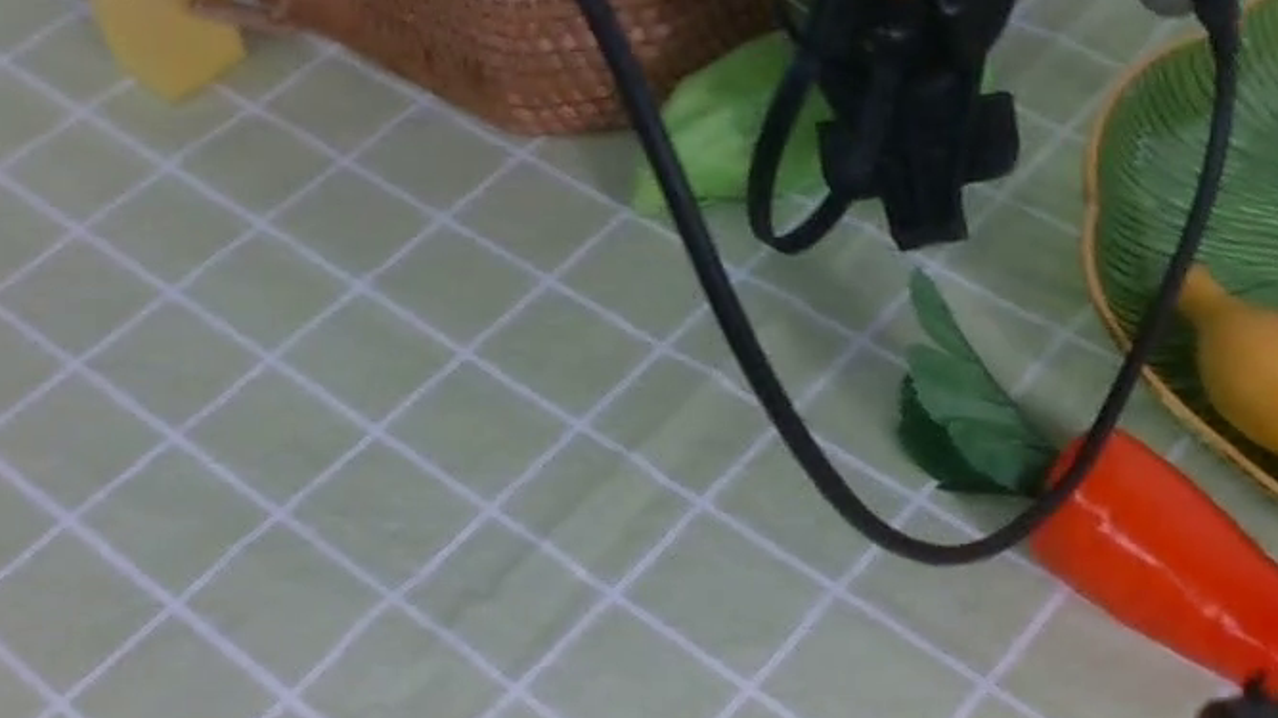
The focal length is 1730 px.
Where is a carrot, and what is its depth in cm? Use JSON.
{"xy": [1141, 544], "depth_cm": 44.7}
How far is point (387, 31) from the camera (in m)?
0.614
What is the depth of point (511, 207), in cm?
59.0
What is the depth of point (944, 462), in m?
0.503
